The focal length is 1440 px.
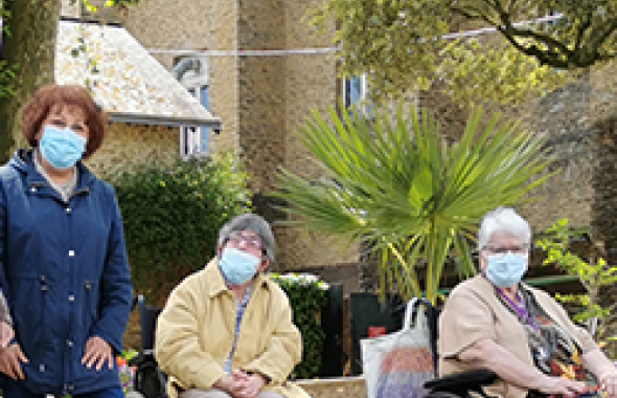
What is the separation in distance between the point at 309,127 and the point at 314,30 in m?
20.9

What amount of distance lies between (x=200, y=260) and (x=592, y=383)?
70.3 ft

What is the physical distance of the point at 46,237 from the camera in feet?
16.6

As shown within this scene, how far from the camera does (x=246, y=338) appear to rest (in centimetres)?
563

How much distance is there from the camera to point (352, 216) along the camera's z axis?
1187cm

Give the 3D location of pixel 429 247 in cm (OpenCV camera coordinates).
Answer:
(97, 39, 1154)

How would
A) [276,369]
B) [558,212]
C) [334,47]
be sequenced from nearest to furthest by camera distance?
1. [276,369]
2. [558,212]
3. [334,47]

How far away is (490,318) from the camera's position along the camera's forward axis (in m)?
5.60

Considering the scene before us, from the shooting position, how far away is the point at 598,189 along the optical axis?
2375 centimetres

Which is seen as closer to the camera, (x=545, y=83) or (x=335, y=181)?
(x=335, y=181)

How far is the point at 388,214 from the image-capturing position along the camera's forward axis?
38.1ft

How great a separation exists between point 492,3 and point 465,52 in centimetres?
317

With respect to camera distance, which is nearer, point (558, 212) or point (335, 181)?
point (335, 181)

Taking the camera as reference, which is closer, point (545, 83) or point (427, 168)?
point (427, 168)

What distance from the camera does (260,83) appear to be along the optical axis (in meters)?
33.7

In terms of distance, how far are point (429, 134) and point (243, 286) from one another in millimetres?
5716

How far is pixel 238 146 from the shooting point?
1292 inches

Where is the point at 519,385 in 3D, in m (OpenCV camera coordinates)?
(0.80, 0.71, 5.43)

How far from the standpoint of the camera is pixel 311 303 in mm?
18224

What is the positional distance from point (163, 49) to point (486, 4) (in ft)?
69.6

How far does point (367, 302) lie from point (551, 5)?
19.1 feet

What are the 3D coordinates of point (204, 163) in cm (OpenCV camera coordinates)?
(-200, -68, 2791)

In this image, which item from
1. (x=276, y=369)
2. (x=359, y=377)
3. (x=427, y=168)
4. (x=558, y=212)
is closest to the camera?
(x=276, y=369)
